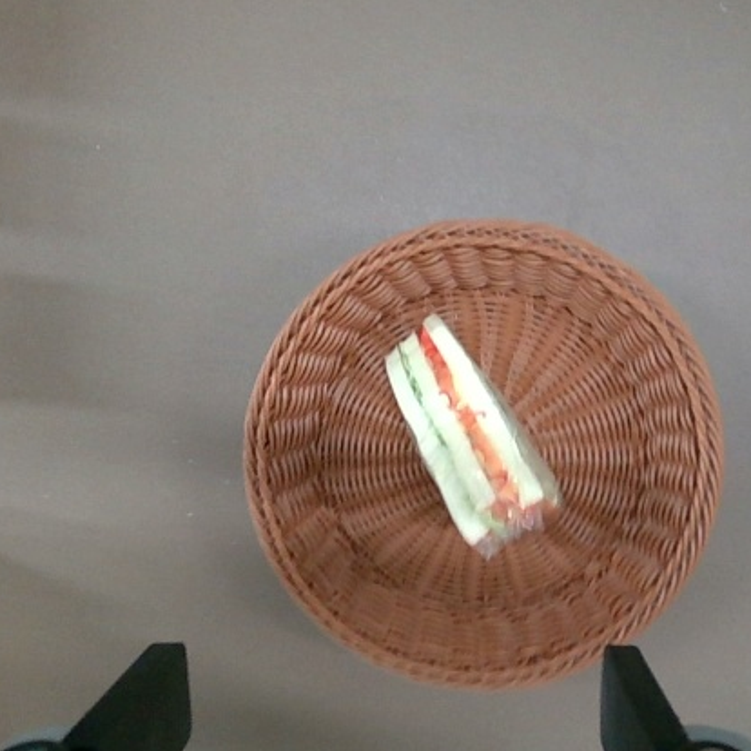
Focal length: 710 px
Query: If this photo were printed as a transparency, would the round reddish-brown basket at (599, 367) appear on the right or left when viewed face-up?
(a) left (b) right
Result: b
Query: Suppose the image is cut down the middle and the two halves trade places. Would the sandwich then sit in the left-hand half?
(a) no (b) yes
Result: b
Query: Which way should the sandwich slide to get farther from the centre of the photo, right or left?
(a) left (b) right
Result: b
